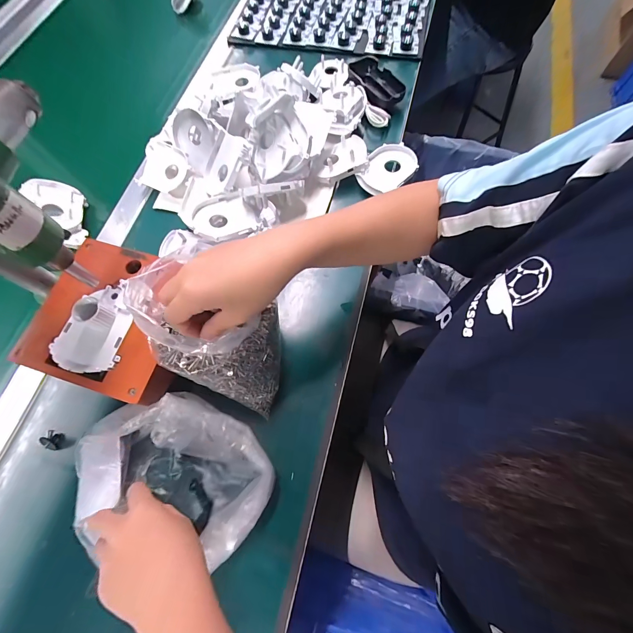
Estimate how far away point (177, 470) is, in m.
0.269
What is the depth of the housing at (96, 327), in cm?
30.7
